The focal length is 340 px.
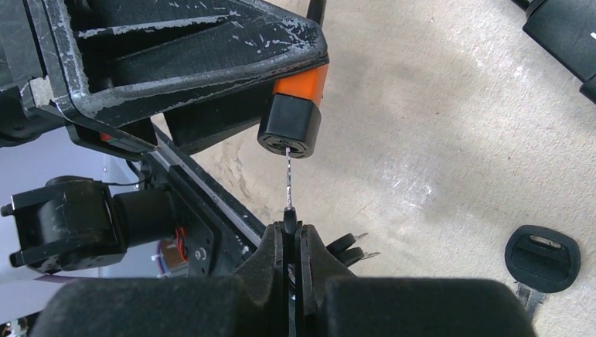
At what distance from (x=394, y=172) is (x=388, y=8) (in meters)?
0.093

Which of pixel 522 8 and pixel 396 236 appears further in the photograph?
pixel 396 236

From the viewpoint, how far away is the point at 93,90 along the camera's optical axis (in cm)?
10.1

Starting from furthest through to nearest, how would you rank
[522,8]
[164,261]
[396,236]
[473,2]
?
[164,261] → [396,236] → [473,2] → [522,8]

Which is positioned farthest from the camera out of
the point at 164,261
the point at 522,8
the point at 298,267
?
the point at 164,261

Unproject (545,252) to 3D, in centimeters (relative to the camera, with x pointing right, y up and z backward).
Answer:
(10.6, -3.6, -14.2)

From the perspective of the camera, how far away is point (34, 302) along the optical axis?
82.7cm

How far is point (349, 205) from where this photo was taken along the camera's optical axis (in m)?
0.224

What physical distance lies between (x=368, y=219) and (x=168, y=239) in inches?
11.01

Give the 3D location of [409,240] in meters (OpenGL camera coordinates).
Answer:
(0.065, -0.042, -0.195)

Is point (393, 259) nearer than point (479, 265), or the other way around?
point (479, 265)

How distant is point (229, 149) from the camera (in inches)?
12.72

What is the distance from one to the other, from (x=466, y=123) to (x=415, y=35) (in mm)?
55

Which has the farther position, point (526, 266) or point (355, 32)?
point (355, 32)

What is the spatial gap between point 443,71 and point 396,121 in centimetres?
3.6

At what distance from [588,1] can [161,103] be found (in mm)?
145

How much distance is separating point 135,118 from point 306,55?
2.48 inches

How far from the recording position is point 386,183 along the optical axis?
0.202m

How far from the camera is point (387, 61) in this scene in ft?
0.627

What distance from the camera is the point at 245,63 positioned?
11.6 cm

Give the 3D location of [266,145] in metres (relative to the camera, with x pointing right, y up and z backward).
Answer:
(-0.013, 0.009, -0.134)

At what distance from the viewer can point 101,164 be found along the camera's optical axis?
62.2cm

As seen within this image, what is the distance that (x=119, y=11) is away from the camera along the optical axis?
0.380ft
